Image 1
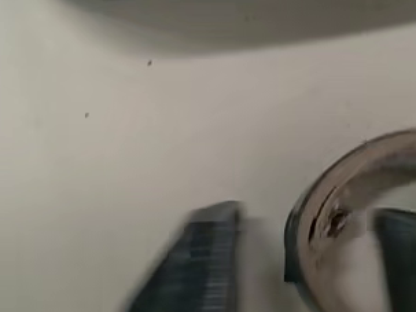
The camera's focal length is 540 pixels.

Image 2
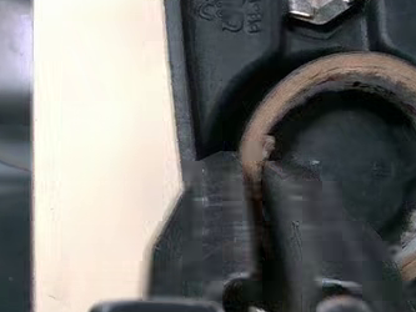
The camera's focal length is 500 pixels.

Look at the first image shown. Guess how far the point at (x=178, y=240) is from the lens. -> ~103mm
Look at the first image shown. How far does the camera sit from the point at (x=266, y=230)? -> ~109mm
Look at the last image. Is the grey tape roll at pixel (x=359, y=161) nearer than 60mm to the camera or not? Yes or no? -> no
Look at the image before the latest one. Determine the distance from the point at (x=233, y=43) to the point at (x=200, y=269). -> ~51mm
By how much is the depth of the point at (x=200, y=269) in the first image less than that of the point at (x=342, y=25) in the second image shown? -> 26mm
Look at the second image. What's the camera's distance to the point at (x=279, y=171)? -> ~99mm
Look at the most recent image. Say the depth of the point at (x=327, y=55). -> ~111mm
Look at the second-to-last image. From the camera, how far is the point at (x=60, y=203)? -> ~112mm
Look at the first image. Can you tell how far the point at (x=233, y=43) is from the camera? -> ~117mm
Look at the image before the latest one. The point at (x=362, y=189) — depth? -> ~116mm
